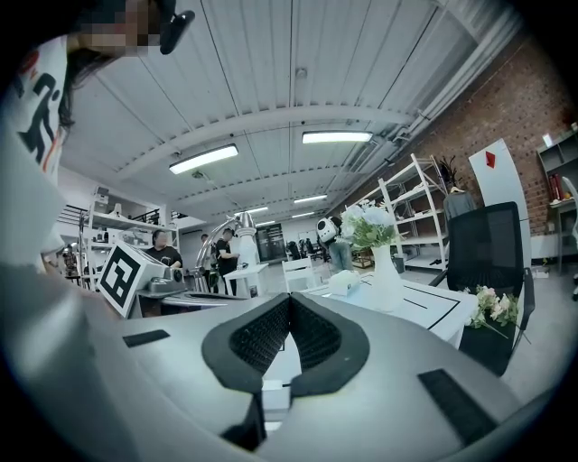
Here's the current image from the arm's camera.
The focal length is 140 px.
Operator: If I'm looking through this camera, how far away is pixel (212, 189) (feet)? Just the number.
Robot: 11.1
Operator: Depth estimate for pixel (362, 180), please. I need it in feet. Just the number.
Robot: 12.9
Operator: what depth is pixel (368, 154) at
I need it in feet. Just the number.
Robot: 8.5
